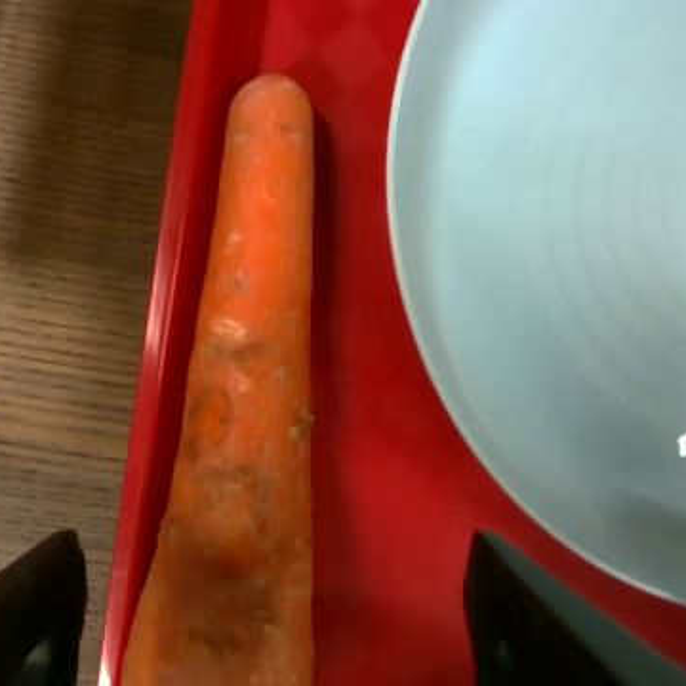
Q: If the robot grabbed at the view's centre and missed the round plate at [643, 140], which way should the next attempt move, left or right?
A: right
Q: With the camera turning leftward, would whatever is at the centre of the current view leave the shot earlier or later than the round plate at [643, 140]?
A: later
